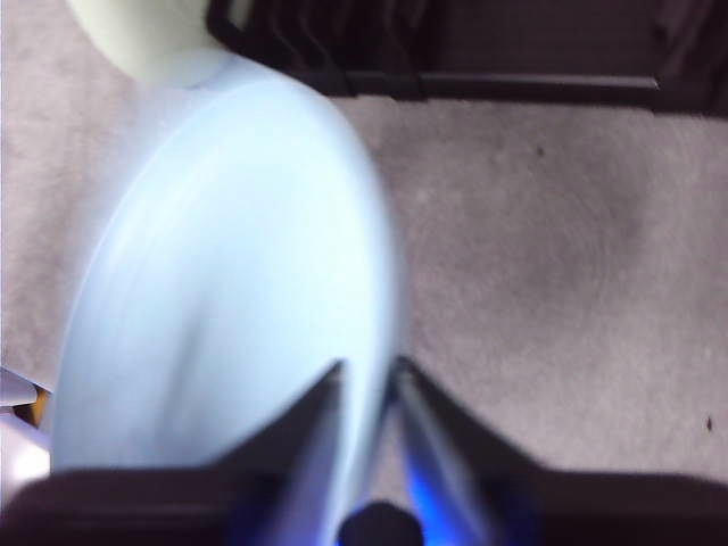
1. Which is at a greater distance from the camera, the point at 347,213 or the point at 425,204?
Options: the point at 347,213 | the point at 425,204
the point at 425,204
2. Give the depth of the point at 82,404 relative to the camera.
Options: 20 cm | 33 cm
20 cm
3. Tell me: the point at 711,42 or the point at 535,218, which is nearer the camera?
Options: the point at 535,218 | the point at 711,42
the point at 711,42
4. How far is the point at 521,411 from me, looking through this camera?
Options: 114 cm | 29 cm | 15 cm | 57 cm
29 cm
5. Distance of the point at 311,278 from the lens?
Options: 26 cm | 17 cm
17 cm
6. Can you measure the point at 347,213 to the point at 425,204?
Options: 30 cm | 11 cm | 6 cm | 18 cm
18 cm
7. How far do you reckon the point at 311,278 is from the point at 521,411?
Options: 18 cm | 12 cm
18 cm
